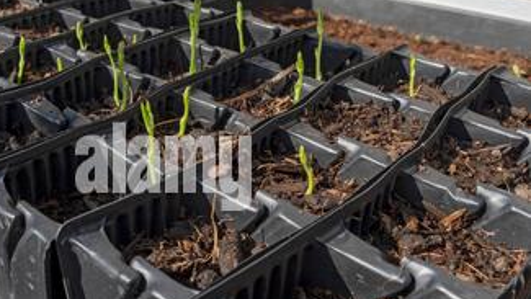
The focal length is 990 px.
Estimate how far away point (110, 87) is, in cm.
38.9
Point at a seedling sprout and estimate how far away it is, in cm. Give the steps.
Position in the image: (151, 138)
Edge pixels: (146, 100), (154, 183)
Apparent size = √((154 - 146)² + (183 - 100)²) = 83 px
Real size ≈ 2.8 cm
Depth = focal length · real size / apparent size = 990 · 2.8 / 83 = 33.4 cm
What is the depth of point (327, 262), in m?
0.282
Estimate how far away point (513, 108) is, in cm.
38.4
